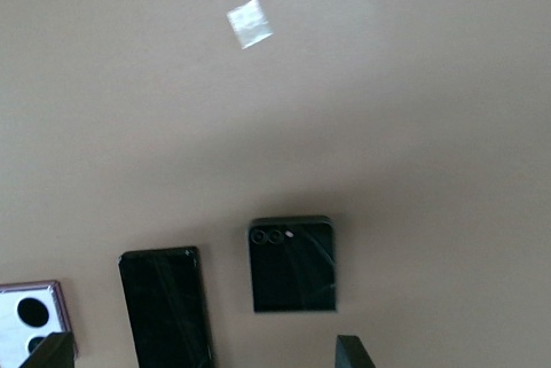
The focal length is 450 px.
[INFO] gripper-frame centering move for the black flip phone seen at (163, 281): left: 5 cm, down: 5 cm
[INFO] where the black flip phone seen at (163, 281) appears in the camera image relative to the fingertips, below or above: above
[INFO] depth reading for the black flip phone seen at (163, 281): 39 cm
